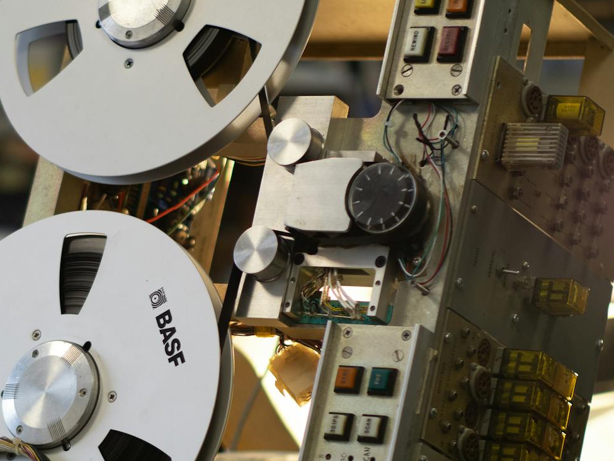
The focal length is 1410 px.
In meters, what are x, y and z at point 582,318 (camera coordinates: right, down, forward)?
(0.28, 0.09, 1.45)

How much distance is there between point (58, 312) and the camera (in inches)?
54.3

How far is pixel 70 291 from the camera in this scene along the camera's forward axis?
140cm

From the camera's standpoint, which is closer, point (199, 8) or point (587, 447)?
point (199, 8)

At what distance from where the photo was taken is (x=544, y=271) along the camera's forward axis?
135 cm

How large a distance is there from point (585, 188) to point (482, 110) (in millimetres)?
213

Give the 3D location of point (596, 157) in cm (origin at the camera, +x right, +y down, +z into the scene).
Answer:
(29, -7, 141)

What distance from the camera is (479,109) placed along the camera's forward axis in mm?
1244

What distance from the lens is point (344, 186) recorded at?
4.06 feet

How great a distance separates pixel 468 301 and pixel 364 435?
16 centimetres

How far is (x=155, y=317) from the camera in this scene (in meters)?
1.32

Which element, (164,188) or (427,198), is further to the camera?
(164,188)

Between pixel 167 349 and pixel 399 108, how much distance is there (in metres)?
0.31

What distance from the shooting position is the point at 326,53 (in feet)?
5.89

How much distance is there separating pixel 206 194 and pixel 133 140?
215mm

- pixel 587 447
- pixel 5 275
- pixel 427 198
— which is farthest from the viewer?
pixel 587 447

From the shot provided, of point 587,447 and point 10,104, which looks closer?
point 10,104

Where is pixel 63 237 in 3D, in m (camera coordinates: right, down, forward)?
(-0.24, 0.01, 1.40)

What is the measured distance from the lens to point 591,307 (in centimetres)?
146

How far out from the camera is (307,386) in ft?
4.53

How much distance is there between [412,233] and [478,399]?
17 centimetres

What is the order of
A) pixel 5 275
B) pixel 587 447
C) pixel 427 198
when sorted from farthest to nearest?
pixel 587 447, pixel 5 275, pixel 427 198

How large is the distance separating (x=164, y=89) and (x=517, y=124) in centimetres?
34
